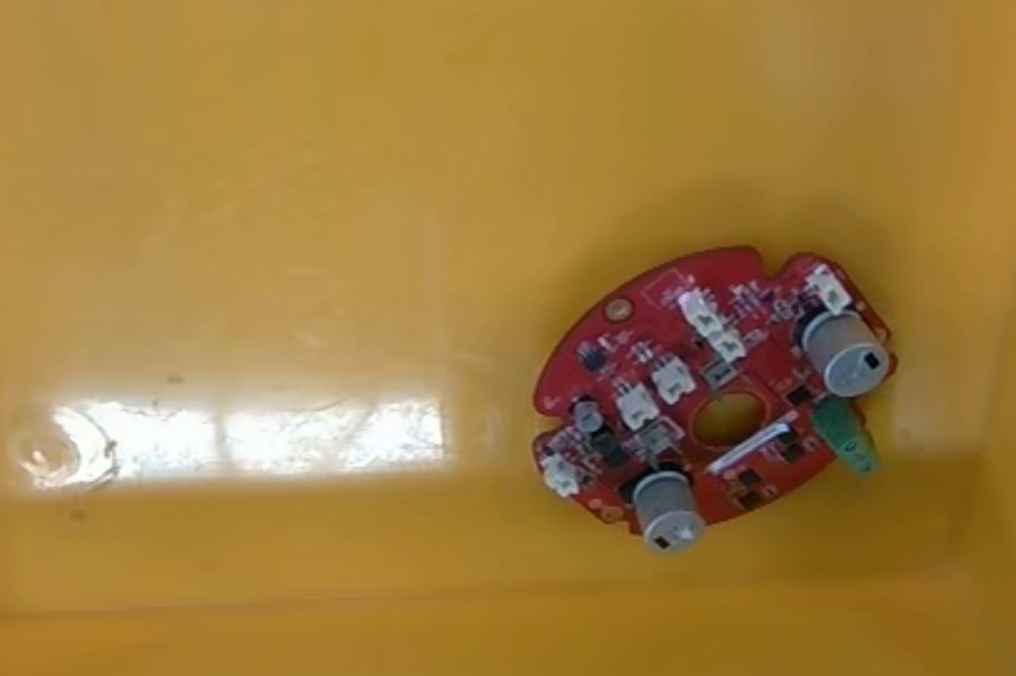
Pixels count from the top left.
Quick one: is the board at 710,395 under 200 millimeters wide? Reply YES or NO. YES
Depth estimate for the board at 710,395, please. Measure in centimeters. The camera is 24.8 centimeters from the board at 710,395.
